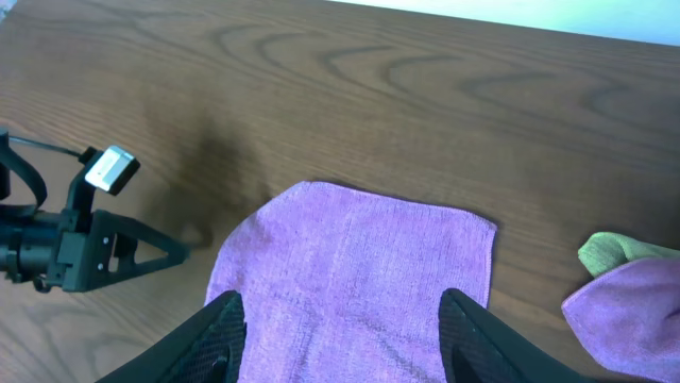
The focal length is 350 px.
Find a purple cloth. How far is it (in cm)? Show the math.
Position in the image: (343, 260)
Edges: (209, 282), (489, 282)
Size in pixels = 489 - 209 = 280 px
True size ≈ 31.3 cm
Depth = focal length * true size / size in pixels = 350 * 31.3 / 280 = 39.1 cm
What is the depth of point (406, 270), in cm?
36.7
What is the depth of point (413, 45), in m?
0.466
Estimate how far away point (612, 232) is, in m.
0.341
